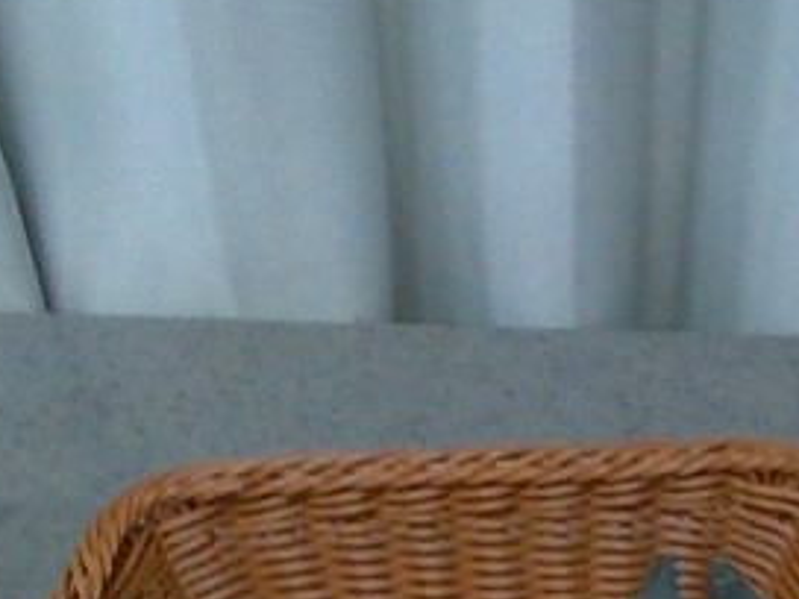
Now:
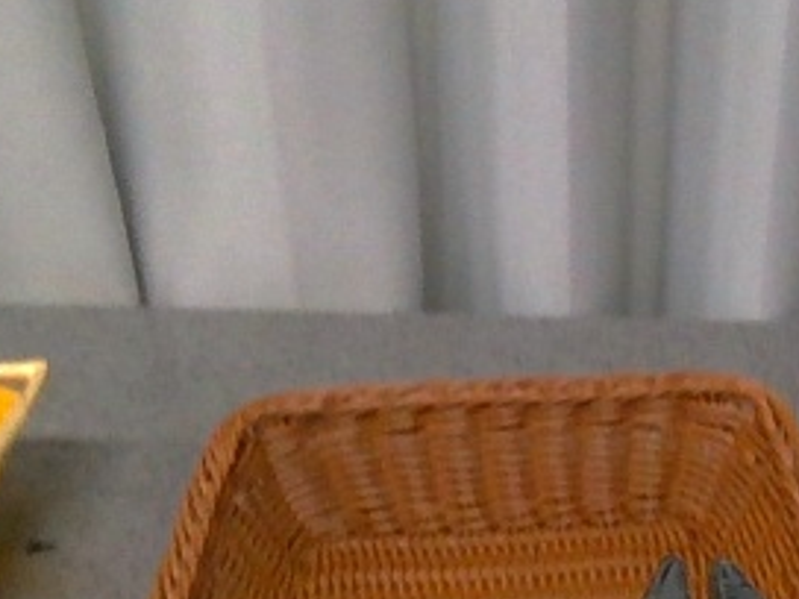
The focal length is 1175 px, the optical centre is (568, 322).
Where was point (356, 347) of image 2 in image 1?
[307, 371]
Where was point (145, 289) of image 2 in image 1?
[49, 293]
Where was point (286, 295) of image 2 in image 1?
[222, 301]
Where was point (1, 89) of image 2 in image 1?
out of view
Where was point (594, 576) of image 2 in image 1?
out of view
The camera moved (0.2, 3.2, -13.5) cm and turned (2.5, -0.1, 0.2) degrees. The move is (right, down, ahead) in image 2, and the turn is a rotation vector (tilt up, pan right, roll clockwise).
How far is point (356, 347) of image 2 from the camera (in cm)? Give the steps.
Same point in image 1: (307, 371)
Lens distortion: small
With the camera's turn undone = (307, 371) rotated by (-2.5, 0.1, -0.2) degrees = (309, 423)
Parallax in y = 423 - 347 = 76 px
Pixels from centre = 423 - 322 = 101 px
Depth = (focal length · move down - pixels from centre · move ahead) / parallax = (1175 · 3.2 - 101 · (-13.5)) / 76 = (3760 - (-1363.5)) / 76 = 5123.5 / 76 = 67.4 cm
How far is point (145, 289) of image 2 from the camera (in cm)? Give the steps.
Same point in image 1: (49, 293)
Lens distortion: small
With the camera's turn undone = (49, 293) rotated by (-2.5, 0.1, -0.2) degrees = (51, 346)
Parallax in x = 51 - 145 = -94 px
Pixels from centre = 51 - 568 = -517 px
Depth = (focal length · move right - pixels from centre · move ahead) / parallax = (1175 · 0.2 - (-517) · (-13.5)) / (-94) = (235 - 6979.5) / (-94) = -6744.5 / (-94) = 71.8 cm
